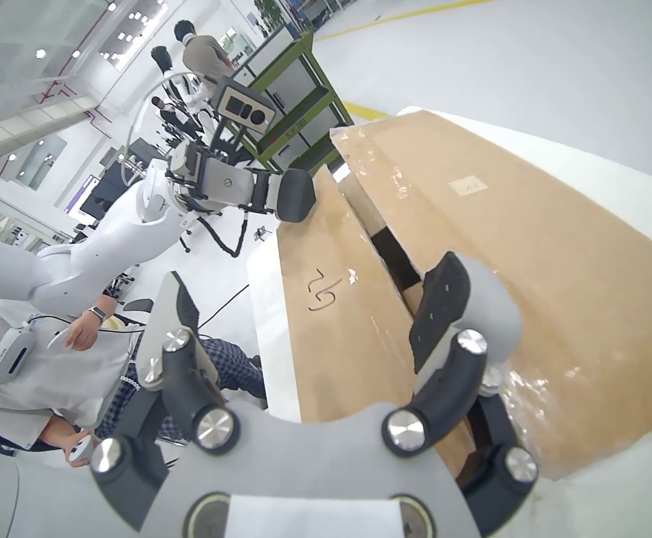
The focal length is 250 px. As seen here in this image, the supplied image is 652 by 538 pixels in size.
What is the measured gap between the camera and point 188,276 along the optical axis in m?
2.373

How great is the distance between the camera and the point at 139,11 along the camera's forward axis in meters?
4.093

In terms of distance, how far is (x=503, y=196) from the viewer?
16.9cm

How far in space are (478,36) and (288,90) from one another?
1453 mm

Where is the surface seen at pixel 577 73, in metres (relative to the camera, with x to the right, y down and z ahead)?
(1.200, -0.923, 1.036)

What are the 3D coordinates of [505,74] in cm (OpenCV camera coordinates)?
(102.3, -110.2, 130.6)

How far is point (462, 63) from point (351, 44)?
227.6 cm

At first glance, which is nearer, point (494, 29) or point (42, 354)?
point (42, 354)

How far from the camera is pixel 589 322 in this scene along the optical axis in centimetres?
10.8

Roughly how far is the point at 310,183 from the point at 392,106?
6.456ft

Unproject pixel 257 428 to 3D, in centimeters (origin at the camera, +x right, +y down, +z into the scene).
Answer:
(-1.6, 3.7, 6.0)

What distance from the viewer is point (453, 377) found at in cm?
6.7

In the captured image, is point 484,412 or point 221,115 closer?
point 484,412

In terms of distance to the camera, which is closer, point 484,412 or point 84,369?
point 484,412

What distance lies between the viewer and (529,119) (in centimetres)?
109.1

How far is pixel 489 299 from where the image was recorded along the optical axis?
0.246ft

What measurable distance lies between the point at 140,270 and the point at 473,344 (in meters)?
4.296

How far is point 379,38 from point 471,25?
1.270 metres

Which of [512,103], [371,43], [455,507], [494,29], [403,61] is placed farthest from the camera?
[371,43]

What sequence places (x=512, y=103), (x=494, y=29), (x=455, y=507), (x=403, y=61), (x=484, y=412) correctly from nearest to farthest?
1. (x=455, y=507)
2. (x=484, y=412)
3. (x=512, y=103)
4. (x=494, y=29)
5. (x=403, y=61)

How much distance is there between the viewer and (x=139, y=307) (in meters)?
0.993

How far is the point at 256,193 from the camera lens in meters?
0.276

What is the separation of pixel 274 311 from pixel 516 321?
49.5 cm
